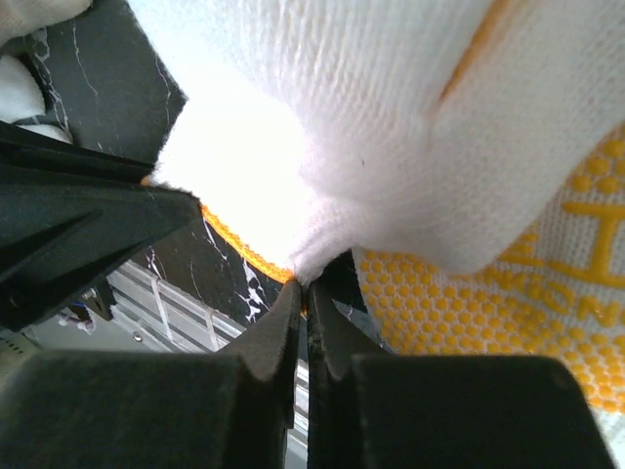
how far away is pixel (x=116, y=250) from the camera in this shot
The camera is separated from pixel (x=116, y=250) by 148 millimeters.
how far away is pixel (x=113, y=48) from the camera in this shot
The camera is separated from pixel (x=113, y=48) by 149 millimeters.
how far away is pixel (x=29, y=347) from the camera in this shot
The camera is separated from pixel (x=29, y=347) by 640 millimeters.
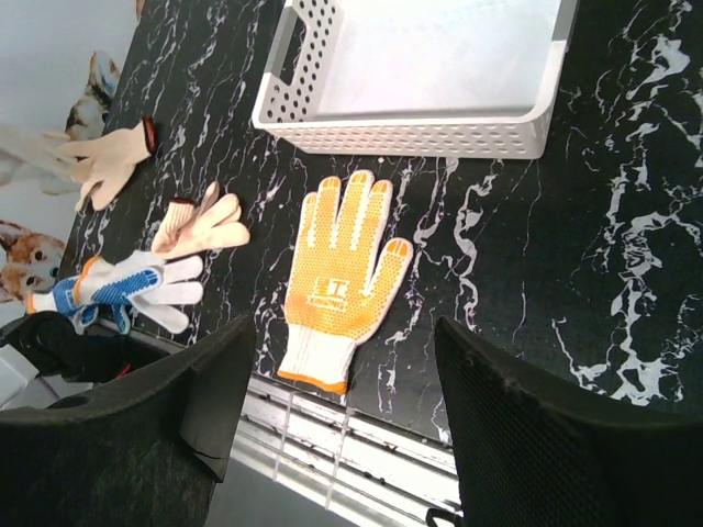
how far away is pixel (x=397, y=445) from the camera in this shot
The camera is separated from pixel (x=397, y=445) by 389 millimeters.
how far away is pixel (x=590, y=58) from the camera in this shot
The camera is separated from pixel (x=590, y=58) by 376 millimeters.
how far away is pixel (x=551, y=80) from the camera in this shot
The camera is separated from pixel (x=551, y=80) by 303 millimeters.
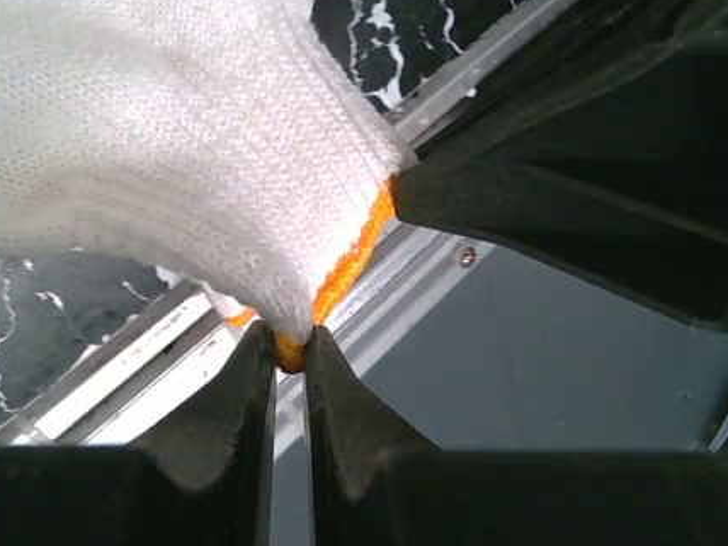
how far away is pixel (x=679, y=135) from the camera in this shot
The camera is separated from pixel (x=679, y=135) by 133 millimeters.
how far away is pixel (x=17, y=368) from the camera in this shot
The camera is separated from pixel (x=17, y=368) by 183 millimeters.
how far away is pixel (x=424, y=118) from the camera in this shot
The camera is separated from pixel (x=424, y=118) by 264 millimeters.
